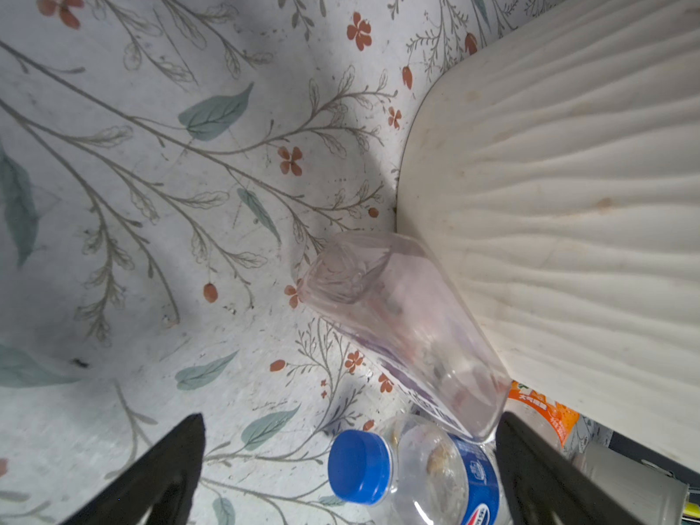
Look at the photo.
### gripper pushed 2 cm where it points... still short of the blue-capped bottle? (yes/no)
yes

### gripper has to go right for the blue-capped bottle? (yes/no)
yes

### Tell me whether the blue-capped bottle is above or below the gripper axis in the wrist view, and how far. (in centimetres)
8.4 down

